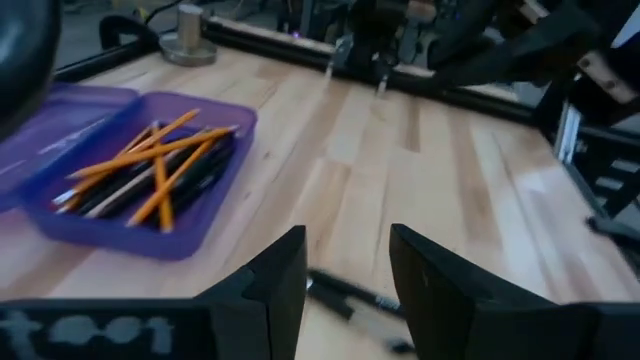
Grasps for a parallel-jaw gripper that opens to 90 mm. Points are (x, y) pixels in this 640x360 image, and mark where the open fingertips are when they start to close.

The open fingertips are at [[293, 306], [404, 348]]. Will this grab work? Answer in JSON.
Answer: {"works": false, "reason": "slips"}

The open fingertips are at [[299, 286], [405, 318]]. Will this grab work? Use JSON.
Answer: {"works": true}

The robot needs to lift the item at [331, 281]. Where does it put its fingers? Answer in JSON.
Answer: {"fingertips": [[322, 324], [353, 273]]}

